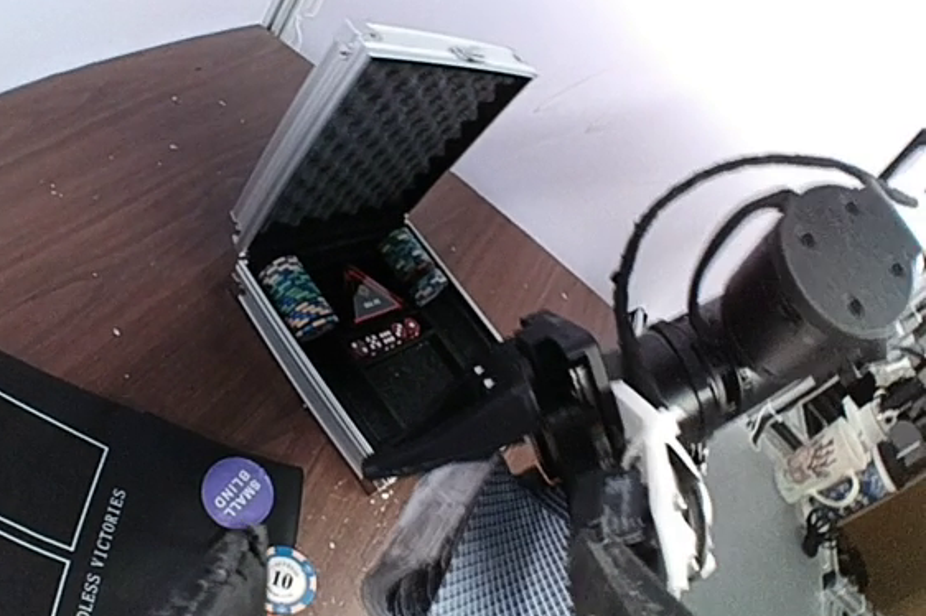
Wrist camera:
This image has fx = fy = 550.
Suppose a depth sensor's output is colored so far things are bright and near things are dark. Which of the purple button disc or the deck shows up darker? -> the deck
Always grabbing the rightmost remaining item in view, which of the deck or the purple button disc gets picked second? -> the purple button disc
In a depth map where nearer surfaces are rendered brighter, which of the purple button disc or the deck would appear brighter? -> the deck
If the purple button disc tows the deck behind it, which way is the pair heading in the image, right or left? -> left
